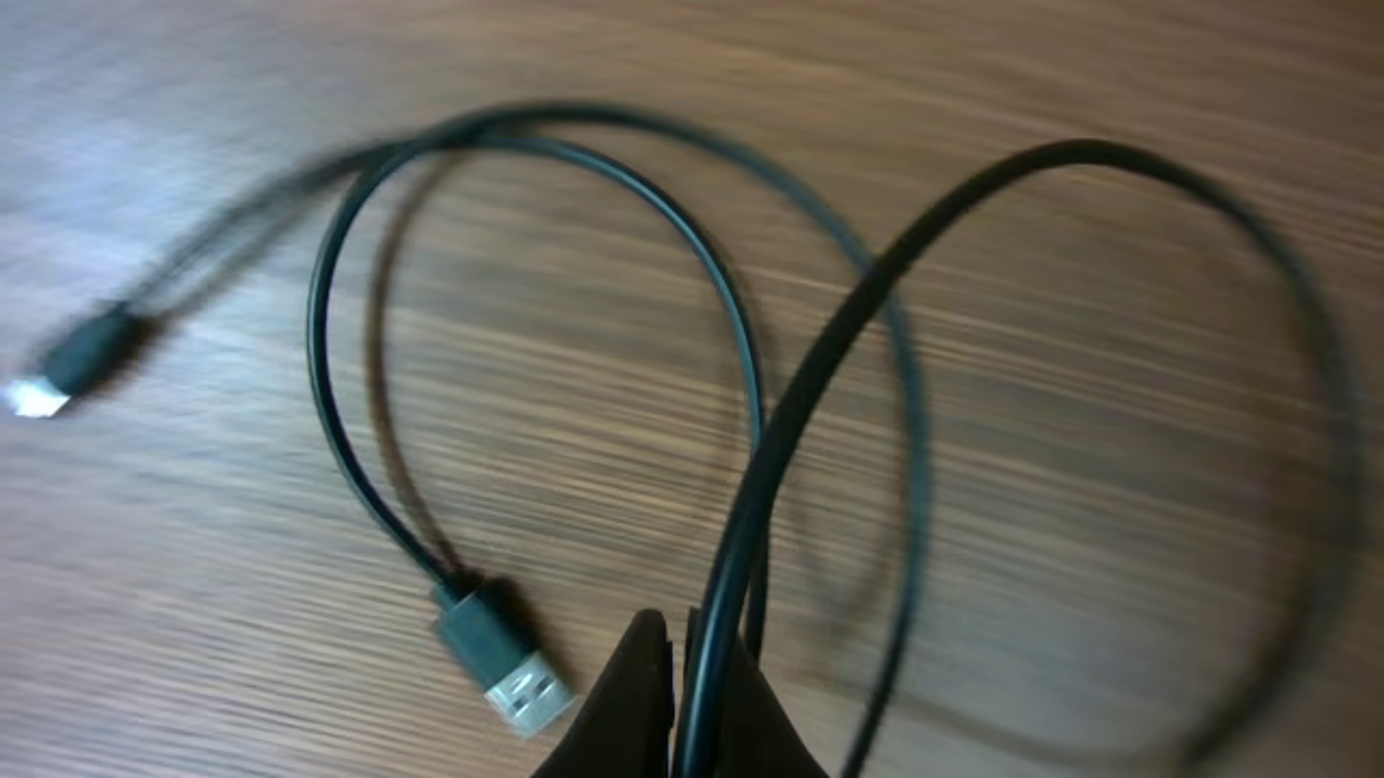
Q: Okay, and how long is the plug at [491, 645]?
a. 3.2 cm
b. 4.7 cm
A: a. 3.2 cm
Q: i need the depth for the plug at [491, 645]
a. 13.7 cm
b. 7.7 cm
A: a. 13.7 cm
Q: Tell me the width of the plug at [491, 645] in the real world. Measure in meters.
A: 0.014 m
